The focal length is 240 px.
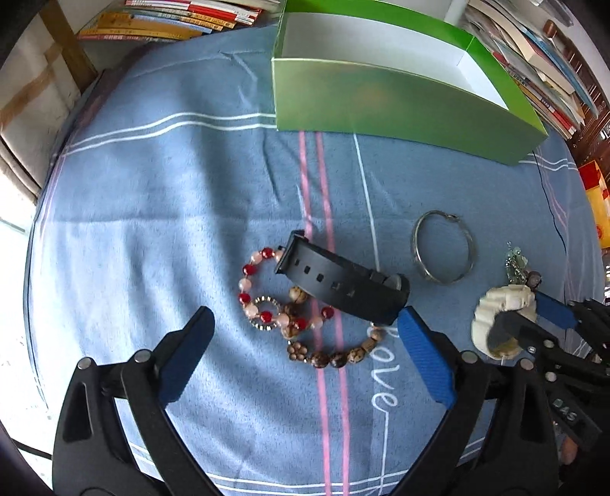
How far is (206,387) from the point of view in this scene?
5.00 inches

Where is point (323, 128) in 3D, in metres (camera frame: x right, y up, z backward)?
(0.015, 0.093, -0.176)

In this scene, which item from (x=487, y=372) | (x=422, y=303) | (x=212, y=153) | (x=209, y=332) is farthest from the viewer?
(x=212, y=153)

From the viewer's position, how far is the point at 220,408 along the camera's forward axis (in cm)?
12.3

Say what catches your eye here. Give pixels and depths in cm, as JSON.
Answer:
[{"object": "black watch", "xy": [343, 286], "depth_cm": 10.7}]

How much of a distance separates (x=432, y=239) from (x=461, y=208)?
48mm

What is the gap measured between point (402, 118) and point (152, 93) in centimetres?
27.2

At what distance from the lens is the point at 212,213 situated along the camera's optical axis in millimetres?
157

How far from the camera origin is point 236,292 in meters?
0.146

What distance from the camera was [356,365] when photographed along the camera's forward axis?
0.448ft

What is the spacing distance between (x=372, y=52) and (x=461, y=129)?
16.5 centimetres

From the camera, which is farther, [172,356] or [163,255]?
[163,255]

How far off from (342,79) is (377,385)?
20.4 centimetres

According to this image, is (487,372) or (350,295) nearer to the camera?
(487,372)

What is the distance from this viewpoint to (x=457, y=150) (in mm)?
183

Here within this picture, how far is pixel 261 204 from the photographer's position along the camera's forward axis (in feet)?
0.534

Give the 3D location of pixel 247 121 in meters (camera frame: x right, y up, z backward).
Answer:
(-0.050, 0.105, -0.181)

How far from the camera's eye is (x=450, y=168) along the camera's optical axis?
0.589 feet
